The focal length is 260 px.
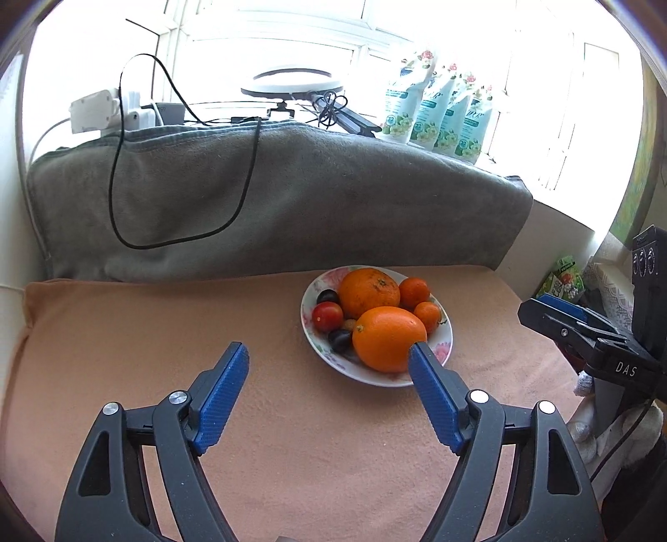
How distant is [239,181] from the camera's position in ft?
0.799

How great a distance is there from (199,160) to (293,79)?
1.660ft

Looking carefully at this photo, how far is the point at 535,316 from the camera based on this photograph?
12.6 cm

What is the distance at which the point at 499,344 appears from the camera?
30.6cm

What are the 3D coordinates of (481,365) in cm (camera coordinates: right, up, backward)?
(19.7, -11.4, -27.3)

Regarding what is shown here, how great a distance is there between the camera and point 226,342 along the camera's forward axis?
25.1 centimetres

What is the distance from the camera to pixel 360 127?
284mm

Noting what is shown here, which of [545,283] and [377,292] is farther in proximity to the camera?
[545,283]

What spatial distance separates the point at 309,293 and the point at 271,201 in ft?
0.366

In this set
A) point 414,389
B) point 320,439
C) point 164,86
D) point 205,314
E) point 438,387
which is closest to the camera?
point 438,387

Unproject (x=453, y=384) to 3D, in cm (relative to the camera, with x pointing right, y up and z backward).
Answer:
(4.5, -3.9, -7.9)

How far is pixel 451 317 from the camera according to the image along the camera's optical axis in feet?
1.105

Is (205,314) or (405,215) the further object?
(405,215)

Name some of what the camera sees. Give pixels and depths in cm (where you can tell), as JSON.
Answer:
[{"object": "floral white plate", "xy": [443, 347], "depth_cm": 26.0}, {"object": "black cable", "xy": [110, 200]}, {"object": "red tomato", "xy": [327, 316], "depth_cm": 25.3}, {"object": "ring lamp", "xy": [298, 84]}, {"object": "grey blanket", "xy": [292, 196], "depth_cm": 25.8}, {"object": "peach cloth", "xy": [146, 334], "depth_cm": 23.1}]

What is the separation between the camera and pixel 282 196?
0.846 feet

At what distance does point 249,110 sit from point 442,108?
0.706m

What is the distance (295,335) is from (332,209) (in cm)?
14.6

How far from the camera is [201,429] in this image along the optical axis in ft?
0.204
